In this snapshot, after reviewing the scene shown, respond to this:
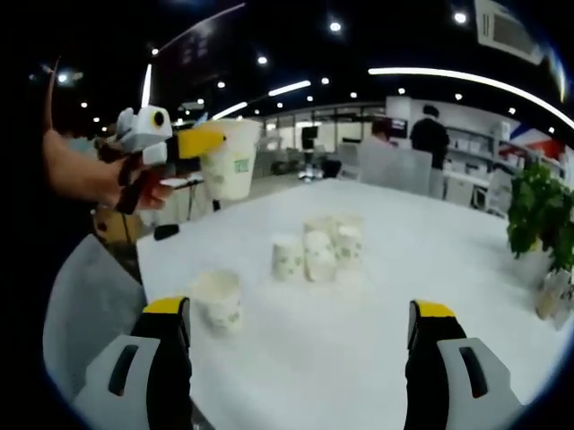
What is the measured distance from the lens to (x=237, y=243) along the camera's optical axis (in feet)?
1.618

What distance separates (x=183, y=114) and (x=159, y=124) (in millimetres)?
6452

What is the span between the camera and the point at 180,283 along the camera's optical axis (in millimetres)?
326

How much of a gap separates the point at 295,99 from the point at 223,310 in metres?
6.162

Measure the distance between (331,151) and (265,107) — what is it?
8.347 feet

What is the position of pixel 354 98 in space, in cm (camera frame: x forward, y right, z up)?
(466.1, 172.4, 353.0)

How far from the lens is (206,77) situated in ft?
1.636

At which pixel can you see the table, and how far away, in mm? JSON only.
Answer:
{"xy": [448, 260], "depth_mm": 361}

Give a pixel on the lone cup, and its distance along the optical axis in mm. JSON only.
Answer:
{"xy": [217, 299], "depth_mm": 204}

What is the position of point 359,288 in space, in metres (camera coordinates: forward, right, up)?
(0.320, 0.115, -0.132)

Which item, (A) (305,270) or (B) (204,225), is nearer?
(A) (305,270)

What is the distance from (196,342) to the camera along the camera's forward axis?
0.206 metres

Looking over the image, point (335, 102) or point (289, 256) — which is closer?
point (289, 256)

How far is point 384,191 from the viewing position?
39.05 inches

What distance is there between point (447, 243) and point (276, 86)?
5.164m

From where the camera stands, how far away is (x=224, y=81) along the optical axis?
11.150 feet

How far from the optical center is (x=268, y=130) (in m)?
5.529

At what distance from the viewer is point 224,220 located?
0.636m

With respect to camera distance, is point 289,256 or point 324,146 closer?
point 289,256
